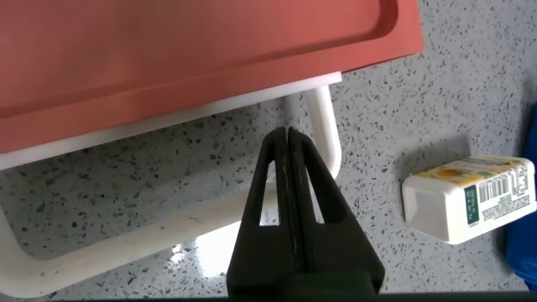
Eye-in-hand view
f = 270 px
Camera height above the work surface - 15.7 cm.
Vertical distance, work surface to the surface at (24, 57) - 7.4 cm.
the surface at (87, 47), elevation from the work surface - 7.4 cm.
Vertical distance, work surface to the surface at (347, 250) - 9.9 cm.
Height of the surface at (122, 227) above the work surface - 0.0 cm.
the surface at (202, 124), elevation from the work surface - 0.0 cm.
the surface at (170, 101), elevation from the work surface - 7.7 cm.
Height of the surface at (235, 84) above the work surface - 7.7 cm.
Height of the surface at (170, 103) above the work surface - 7.7 cm.
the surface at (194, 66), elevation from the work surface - 7.6 cm.
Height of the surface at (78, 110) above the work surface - 7.8 cm.
